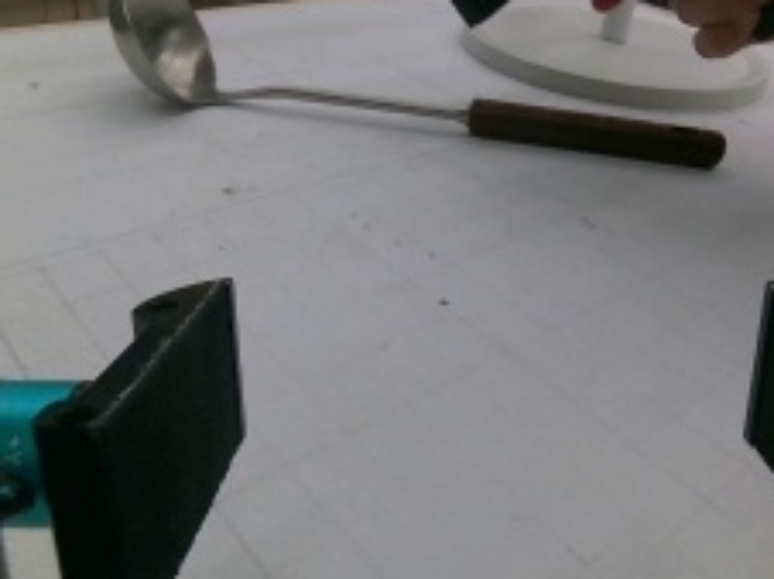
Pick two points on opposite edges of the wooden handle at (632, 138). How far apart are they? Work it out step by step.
Actual span ≈ 12.7 cm
Endpoints: (471, 116), (726, 152)
Span in the image = √((726 − 471)² + (152 − 116)²) = 258 px
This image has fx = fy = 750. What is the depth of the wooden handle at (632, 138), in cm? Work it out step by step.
Depth = focal length × actual span / span in the image = 750 × 12.7 / 258 = 36.9 cm
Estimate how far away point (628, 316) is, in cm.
25.5
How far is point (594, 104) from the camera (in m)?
0.432
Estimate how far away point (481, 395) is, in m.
0.214
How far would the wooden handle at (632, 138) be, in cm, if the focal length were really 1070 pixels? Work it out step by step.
Depth = focal length × actual span / span in the image = 1070 × 12.7 / 258 = 52.7 cm
